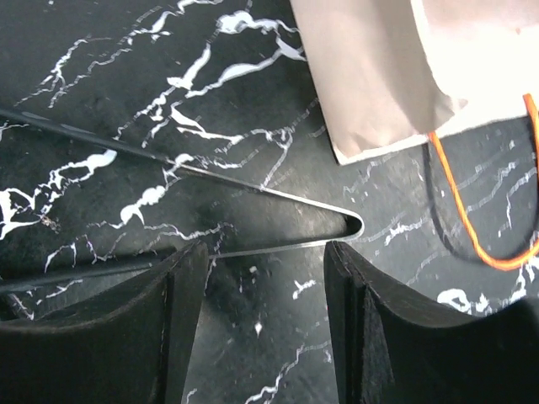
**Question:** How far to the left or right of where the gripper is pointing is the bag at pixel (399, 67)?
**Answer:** right 61 mm

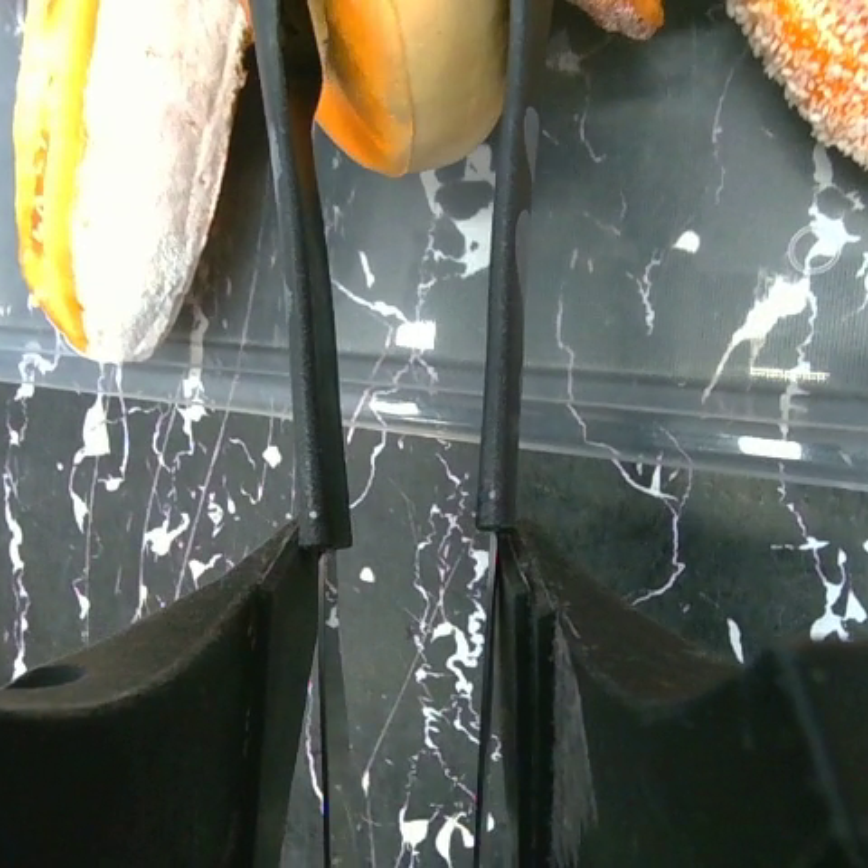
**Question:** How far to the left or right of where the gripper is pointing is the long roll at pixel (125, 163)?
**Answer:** left 72 mm

